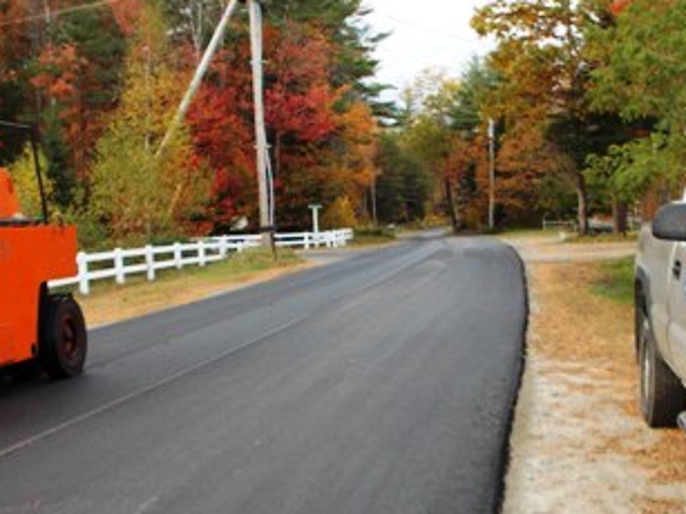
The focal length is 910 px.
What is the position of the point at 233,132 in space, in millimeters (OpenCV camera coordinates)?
(-5140, -5756, 43614)

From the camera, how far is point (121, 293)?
2153cm

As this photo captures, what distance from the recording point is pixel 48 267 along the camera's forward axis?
970cm

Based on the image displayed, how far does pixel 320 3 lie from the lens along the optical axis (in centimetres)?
5159

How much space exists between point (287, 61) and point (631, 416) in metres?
42.2

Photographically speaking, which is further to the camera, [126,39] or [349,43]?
[349,43]

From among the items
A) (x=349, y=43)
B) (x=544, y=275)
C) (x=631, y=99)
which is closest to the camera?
(x=631, y=99)

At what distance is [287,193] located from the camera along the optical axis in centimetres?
5291

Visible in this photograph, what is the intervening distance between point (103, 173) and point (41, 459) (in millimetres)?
21251

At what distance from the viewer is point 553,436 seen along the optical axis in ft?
21.0

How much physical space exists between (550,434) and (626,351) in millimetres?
3852

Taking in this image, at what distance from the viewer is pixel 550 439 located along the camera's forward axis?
634 centimetres

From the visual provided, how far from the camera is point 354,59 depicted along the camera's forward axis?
6353 centimetres

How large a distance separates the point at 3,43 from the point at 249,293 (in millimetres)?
31334

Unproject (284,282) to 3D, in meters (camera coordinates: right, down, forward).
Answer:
(-1.42, 0.66, 22.35)

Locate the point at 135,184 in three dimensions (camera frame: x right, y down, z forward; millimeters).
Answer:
(-5954, -2035, 26494)

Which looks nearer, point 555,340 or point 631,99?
point 555,340

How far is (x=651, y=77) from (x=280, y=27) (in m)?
38.3

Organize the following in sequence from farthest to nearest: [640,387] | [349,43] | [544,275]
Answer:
1. [349,43]
2. [544,275]
3. [640,387]

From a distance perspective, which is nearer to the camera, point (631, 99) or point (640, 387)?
point (640, 387)

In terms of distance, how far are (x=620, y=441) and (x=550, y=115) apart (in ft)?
81.4

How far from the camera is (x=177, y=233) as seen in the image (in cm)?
2988

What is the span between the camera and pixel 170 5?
1918 inches
